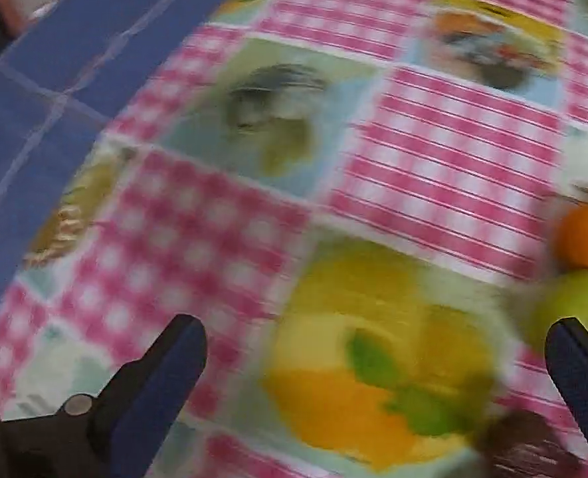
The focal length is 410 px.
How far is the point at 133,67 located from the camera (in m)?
0.300

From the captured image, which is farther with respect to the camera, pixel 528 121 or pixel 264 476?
pixel 528 121

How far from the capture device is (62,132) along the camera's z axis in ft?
0.918

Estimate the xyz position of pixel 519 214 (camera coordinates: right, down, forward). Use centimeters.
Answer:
(12.4, -1.2, 20.0)

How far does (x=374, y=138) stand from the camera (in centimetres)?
23.4

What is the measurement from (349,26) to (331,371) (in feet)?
0.799

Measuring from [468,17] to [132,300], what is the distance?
31.4 centimetres

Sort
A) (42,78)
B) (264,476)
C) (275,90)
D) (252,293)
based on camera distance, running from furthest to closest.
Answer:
(42,78), (275,90), (252,293), (264,476)

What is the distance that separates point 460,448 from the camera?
6.20 inches

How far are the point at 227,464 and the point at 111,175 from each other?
18.8 cm

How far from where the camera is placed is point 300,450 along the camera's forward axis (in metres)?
0.170

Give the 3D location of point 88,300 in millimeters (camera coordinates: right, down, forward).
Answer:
(-122, 38, 217)

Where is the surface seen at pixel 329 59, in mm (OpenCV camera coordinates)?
(22, -126, 267)

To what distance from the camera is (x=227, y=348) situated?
19.5 cm

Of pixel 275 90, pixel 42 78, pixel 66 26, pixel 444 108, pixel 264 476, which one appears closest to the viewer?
pixel 264 476

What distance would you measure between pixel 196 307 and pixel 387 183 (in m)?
0.123

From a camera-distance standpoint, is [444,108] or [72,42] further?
[72,42]

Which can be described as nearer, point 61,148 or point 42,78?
point 61,148

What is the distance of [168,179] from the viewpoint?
0.243 m

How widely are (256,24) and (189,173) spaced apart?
0.145 m

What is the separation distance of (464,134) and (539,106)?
0.202 feet

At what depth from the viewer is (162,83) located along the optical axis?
0.284 metres

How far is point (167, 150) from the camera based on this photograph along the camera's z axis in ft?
0.830
